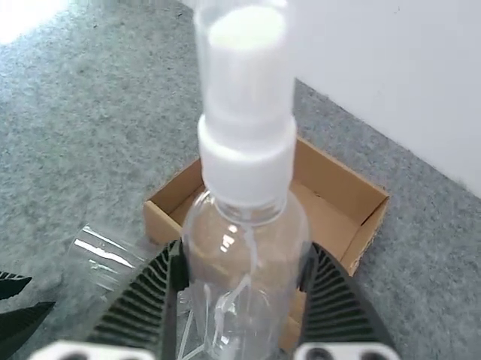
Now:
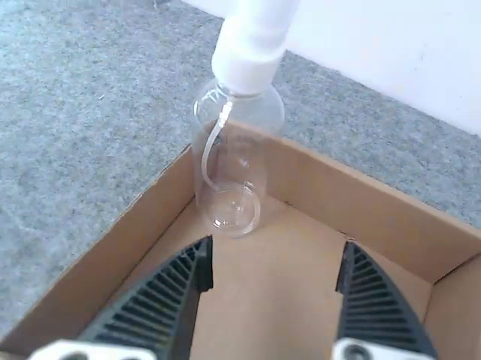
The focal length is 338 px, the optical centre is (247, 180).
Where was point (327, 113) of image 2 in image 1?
[316, 122]
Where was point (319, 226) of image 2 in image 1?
[300, 186]
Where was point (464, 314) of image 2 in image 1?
[369, 231]
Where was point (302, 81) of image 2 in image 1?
[303, 99]
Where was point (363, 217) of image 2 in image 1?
[325, 180]
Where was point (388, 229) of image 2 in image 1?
[338, 188]
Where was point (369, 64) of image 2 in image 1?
[347, 95]
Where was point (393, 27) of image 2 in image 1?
[363, 74]
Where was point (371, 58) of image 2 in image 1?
[349, 91]
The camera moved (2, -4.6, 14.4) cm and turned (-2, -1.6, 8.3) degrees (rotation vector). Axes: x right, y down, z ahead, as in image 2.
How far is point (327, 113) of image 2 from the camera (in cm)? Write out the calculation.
In image 1: (316, 122)
Lens distortion: small
Corrected for the turn = (316, 122) rotated by (2, 1.6, -8.3) degrees = (316, 99)
Disparity in y = 99 - 113 = -14 px
Pixels from centre = 99 - 180 = -81 px
Depth = (focal length · move down - pixels from centre · move ahead) / disparity = (338 · (-4.6) - (-81) · 14.4) / (-14) = (-1554.8 - (-1166.4)) / (-14) = -388.4 / (-14) = 27.7 cm
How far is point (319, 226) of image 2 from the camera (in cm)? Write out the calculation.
In image 1: (300, 186)
Lens distortion: small
Corrected for the turn = (300, 186) rotated by (2, 1.6, -8.3) degrees = (309, 166)
Disparity in y = 166 - 226 = -60 px
Pixels from centre = 166 - 180 = -14 px
Depth = (focal length · move down - pixels from centre · move ahead) / disparity = (338 · (-4.6) - (-14) · 14.4) / (-60) = (-1554.8 - (-201.6)) / (-60) = -1353.2 / (-60) = 22.6 cm
